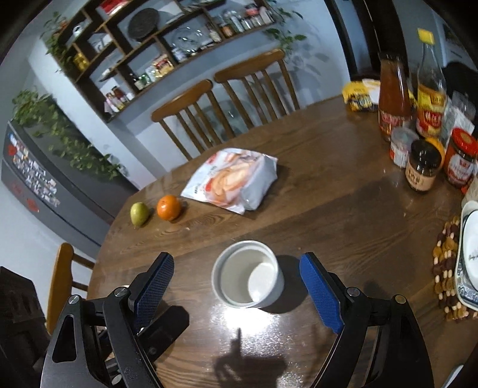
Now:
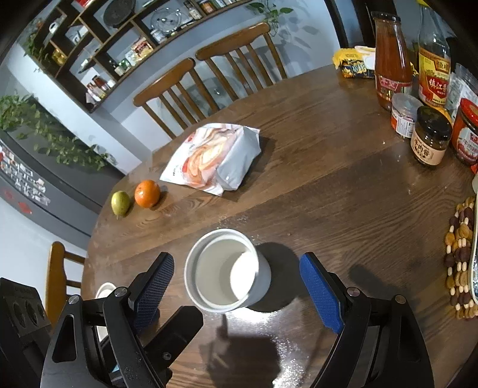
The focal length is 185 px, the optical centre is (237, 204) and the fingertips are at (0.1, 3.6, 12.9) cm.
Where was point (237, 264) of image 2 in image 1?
[254, 272]
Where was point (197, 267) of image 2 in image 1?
[222, 273]
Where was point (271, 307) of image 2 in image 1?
[282, 309]
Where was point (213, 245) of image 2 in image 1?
[237, 254]
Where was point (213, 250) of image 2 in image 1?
[236, 259]
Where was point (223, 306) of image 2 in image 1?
[241, 304]
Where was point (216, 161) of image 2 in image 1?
[240, 184]
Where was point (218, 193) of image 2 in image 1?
[240, 212]
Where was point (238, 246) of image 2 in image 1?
[258, 256]
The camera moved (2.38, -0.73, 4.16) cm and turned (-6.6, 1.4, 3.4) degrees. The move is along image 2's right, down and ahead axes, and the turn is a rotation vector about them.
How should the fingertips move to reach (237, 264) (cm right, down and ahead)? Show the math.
In image 1: (254, 272)
Lens distortion: too large to triangulate
Estimated depth: about 22.0 cm
Right of the camera: about -0.1 cm
Down from the camera: about 7.5 cm
From the fingertips = (right, down, depth) - fingertips = (-0.1, 7.5, 22.0) - (0.1, 3.6, 12.9) = (-0.2, 3.9, 9.1) cm
If I closed now, would that point be between the fingertips? no
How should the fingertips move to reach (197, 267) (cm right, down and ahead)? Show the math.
In image 1: (222, 273)
Lens distortion: too large to triangulate
Estimated depth: about 19.2 cm
Right of the camera: about -4.4 cm
Down from the camera: about 7.0 cm
From the fingertips = (right, down, depth) - fingertips = (-4.4, 7.0, 19.2) - (0.1, 3.6, 12.9) = (-4.5, 3.4, 6.3) cm
If I closed now, would that point be between the fingertips? no
